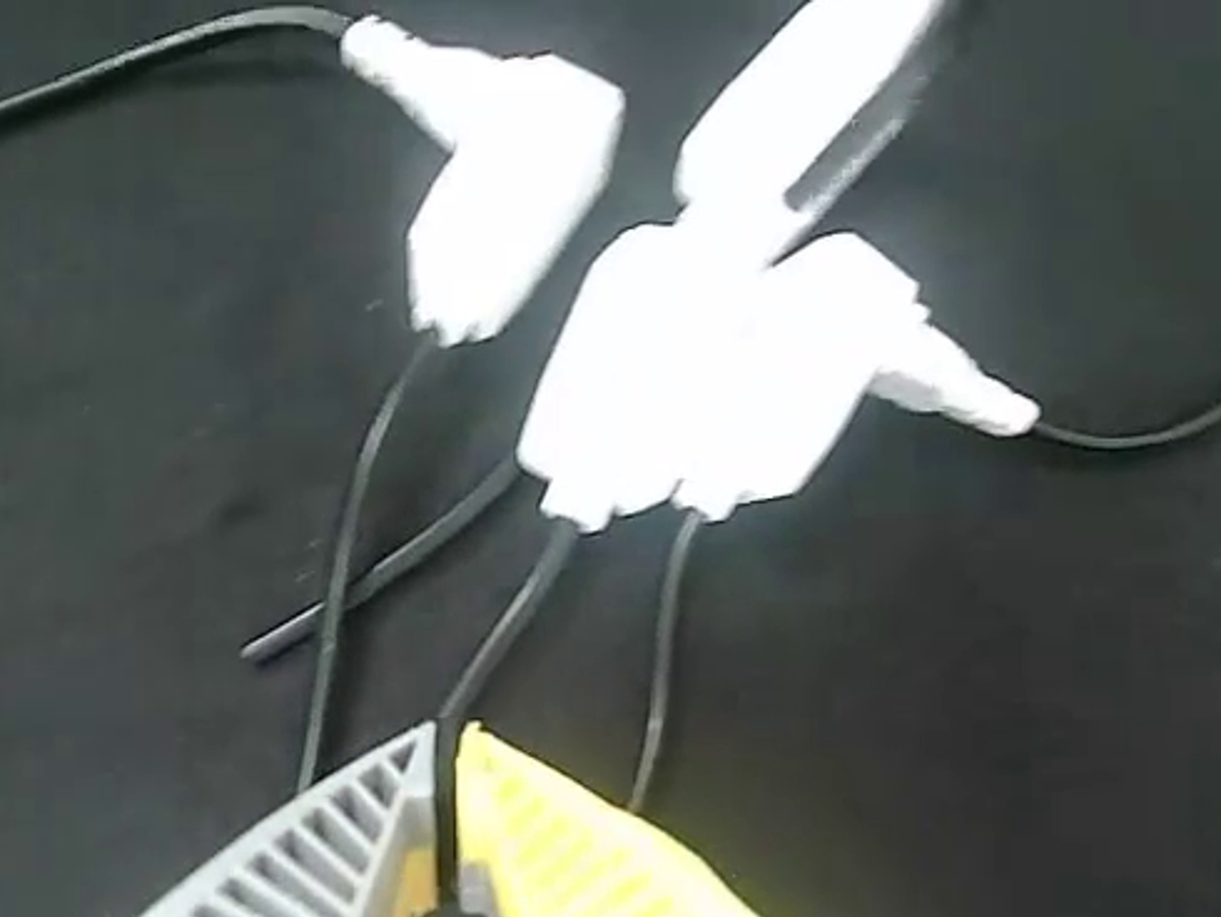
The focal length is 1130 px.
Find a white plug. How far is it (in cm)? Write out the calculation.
Position in the image: (529, 125)
Edges: (429, 331), (487, 55)
Apparent span = sqrt((487 - 429)^2 + (331 - 55)^2) = 282 px
True span ≈ 5.9 cm
Depth = focal length * true span / apparent span = 1130 * 5.9 / 282 = 23.6 cm
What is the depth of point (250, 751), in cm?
21.1
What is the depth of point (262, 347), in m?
0.230
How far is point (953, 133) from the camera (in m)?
0.256
